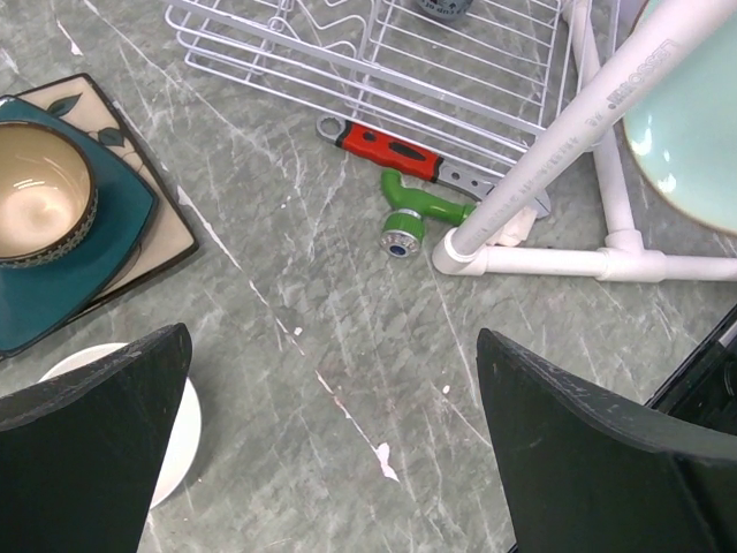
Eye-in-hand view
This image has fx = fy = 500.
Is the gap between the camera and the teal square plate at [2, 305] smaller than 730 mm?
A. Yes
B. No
A

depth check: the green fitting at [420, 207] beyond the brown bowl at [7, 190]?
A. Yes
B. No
A

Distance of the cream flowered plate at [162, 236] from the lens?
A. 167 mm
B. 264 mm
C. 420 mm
C

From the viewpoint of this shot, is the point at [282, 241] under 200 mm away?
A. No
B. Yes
A

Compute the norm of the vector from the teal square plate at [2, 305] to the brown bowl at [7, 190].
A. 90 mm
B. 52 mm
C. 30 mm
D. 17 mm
A

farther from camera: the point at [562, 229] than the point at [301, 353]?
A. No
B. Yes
B

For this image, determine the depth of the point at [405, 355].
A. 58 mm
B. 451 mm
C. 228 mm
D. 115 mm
B

